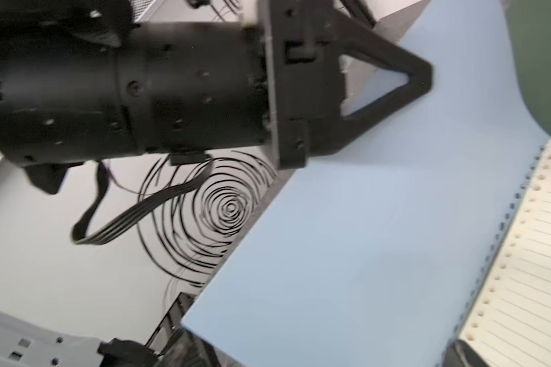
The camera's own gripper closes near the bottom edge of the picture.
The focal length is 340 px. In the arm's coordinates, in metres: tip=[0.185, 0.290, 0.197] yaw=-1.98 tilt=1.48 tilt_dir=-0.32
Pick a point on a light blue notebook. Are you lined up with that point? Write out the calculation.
Light blue notebook: pixel (336, 302)
Spot straight below the gripper: below the picture
Error right in the picture ≈ -0.045 m
Error up in the picture ≈ 0.072 m
Picture right, in the arm's axes = (cos(yaw), sin(yaw)) = (cos(-1.98), sin(-1.98)) = (-0.398, -0.917)
Picture up, in the arm's axes = (-sin(yaw), cos(yaw)) = (0.917, -0.398)
Move = error right × picture right + error up × picture up = -0.045 × (-0.398, -0.917) + 0.072 × (0.917, -0.398) = (0.084, 0.013) m
New position = tip + move = (0.185, 0.290) + (0.084, 0.013) = (0.269, 0.303) m
Distance to move = √(0.084² + 0.013²) = 0.085 m
Lined up (within 0.02 m)? 0.085 ≥ 0.02, so no
